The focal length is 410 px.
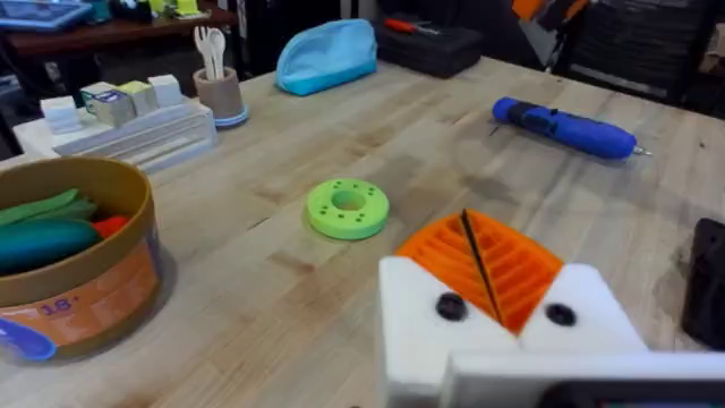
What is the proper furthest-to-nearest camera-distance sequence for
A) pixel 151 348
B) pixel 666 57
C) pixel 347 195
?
pixel 666 57
pixel 347 195
pixel 151 348

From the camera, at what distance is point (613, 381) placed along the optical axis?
0.083 metres

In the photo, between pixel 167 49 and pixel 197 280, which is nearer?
pixel 197 280

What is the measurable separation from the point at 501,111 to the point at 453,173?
0.187 meters

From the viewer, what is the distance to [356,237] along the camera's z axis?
1.377 feet

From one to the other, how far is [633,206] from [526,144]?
16.9 cm

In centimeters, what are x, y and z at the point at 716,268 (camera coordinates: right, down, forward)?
(33.9, 5.7, 39.2)

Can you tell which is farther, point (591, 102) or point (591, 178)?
point (591, 102)

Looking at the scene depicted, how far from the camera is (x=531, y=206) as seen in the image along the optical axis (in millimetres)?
490

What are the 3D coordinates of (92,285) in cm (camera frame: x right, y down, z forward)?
(-17.3, 5.0, 26.8)

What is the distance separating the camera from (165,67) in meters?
2.981

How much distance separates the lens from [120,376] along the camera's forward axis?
0.966ft

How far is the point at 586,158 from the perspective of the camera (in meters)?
0.595

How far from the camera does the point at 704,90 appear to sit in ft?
4.716

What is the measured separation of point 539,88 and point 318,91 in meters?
0.431

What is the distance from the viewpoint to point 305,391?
0.967 ft

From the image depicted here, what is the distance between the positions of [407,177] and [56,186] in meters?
0.362

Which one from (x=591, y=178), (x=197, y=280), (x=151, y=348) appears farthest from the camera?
(x=591, y=178)

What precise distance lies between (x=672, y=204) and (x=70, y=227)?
0.632m

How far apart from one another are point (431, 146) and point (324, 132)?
6.17 inches

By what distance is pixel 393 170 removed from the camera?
0.534m

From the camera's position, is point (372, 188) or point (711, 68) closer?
point (372, 188)

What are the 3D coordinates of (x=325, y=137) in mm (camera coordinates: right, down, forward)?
(-48, -101, 592)
